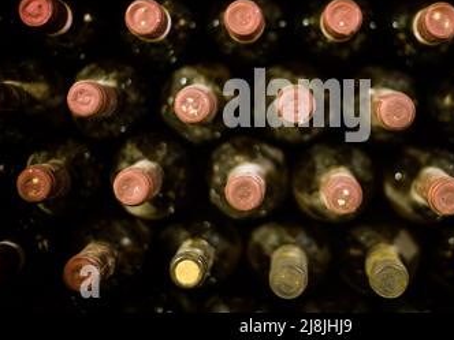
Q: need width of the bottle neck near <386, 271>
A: 0.029 metres
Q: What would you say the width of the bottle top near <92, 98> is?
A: 0.028 metres
